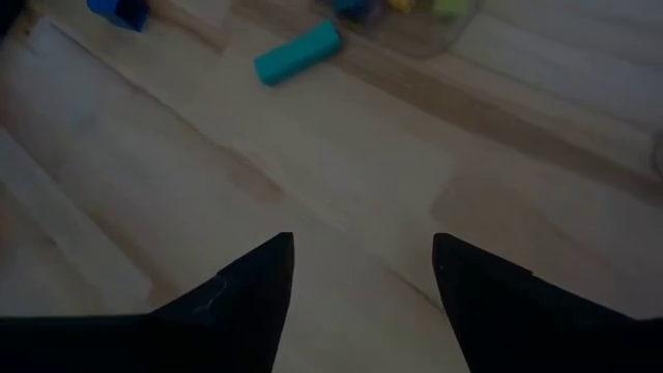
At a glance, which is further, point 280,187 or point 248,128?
point 248,128

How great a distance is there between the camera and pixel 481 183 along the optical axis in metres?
0.23

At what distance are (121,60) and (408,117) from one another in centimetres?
32.3

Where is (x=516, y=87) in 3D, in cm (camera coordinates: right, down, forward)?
(12.9, -7.1, 23.8)

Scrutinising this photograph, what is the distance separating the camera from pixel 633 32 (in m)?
0.22

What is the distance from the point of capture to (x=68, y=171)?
14.23 inches

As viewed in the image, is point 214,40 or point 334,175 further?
point 214,40

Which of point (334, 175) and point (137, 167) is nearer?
point (334, 175)

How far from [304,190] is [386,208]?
0.07m

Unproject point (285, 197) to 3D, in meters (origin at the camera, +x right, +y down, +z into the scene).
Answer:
(-0.040, 0.008, 0.277)

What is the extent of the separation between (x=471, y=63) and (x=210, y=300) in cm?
25.3

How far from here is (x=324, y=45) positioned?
27.6cm

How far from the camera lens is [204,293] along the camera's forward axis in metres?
0.07

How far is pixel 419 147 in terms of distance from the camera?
0.25 metres

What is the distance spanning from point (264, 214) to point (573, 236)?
22.1 centimetres

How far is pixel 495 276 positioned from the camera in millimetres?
73

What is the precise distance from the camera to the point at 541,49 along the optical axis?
237 millimetres
